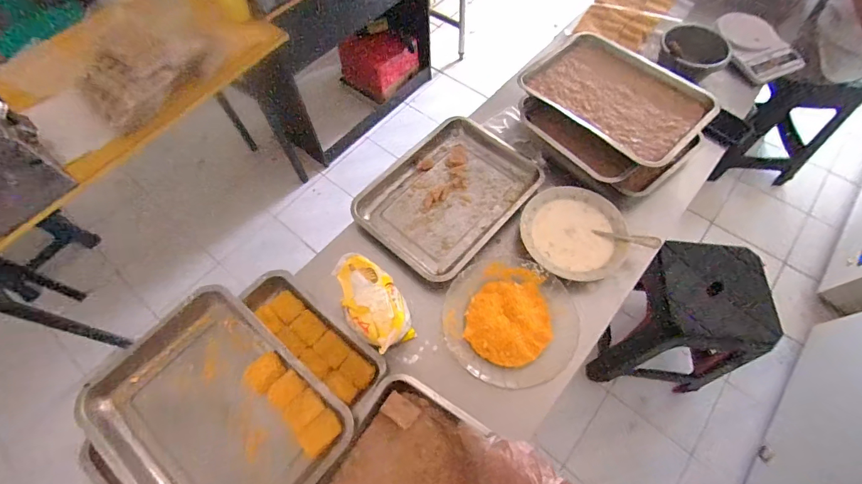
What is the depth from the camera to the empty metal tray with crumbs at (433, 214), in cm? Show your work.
Opposite edges: (503, 140), (393, 254)
True span parallel to the image plane ≈ 32.3 cm
Apparent span = √((503 - 393)² + (254 - 140)²) = 158 px
Focal length ≈ 390 px
Distance = focal length · true span / apparent span = 390 · 32.3 / 158 = 79.7 cm
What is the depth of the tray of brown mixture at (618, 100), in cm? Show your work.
Opposite edges: (555, 53), (690, 141)
True span parallel to the image plane ≈ 33.4 cm
Apparent span = √((690 - 555)² + (141 - 53)²) = 161 px
Distance = focal length · true span / apparent span = 390 · 33.4 / 161 = 80.9 cm
